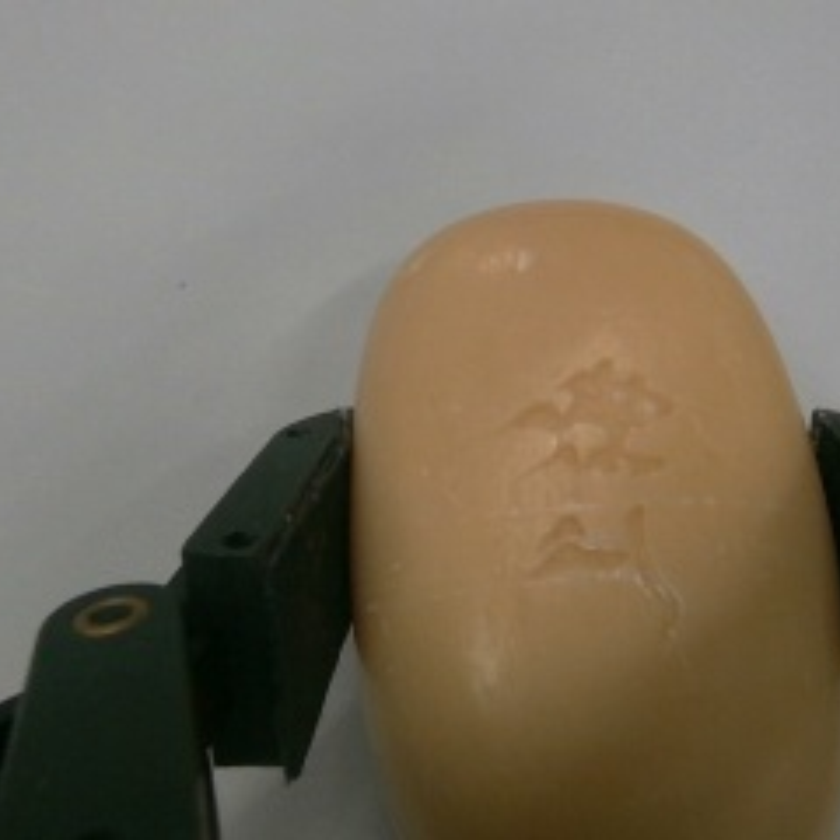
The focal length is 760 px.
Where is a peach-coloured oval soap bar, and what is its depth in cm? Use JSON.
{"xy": [600, 610], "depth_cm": 7.3}
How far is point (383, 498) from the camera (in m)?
0.08
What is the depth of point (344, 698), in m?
0.09
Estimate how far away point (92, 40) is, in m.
0.15
